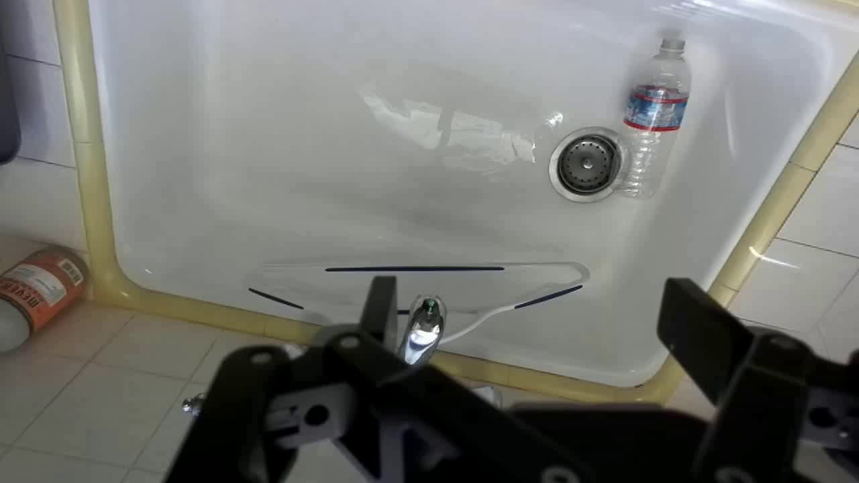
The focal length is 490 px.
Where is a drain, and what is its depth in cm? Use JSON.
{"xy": [586, 162], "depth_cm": 69.7}
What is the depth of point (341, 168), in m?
0.716
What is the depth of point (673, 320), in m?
0.152
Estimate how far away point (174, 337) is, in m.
0.605
